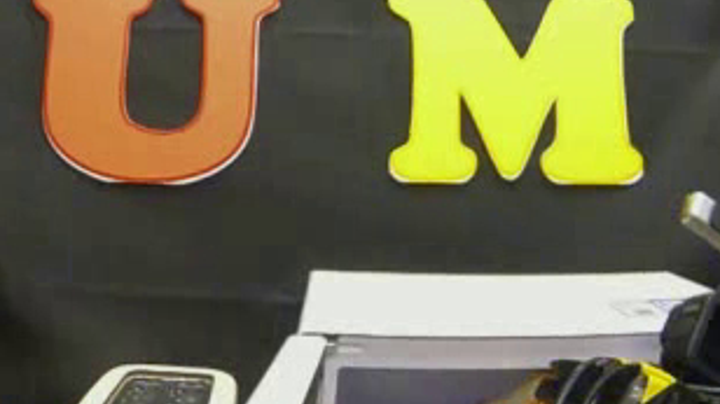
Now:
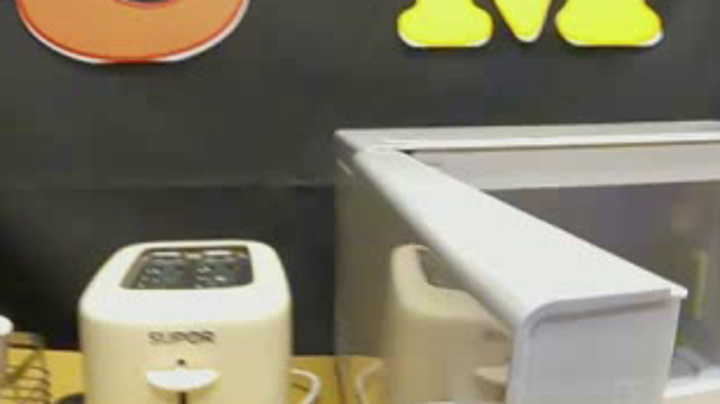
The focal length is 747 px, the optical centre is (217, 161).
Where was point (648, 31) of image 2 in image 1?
[630, 170]
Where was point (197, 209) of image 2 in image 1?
[199, 314]
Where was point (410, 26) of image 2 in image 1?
[399, 163]
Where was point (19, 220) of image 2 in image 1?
[39, 315]
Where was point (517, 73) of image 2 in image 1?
[497, 209]
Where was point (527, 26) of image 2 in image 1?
[511, 165]
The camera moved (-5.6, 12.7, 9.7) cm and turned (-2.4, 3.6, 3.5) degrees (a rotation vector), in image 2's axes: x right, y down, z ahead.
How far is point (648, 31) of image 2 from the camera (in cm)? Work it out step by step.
Match in image 1: (630, 170)
Lens distortion: too large to triangulate
Depth by eye ≈ 82.4 cm
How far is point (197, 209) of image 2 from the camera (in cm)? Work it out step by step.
Match in image 1: (199, 314)
Lens distortion: too large to triangulate
Depth by eye ≈ 84.4 cm
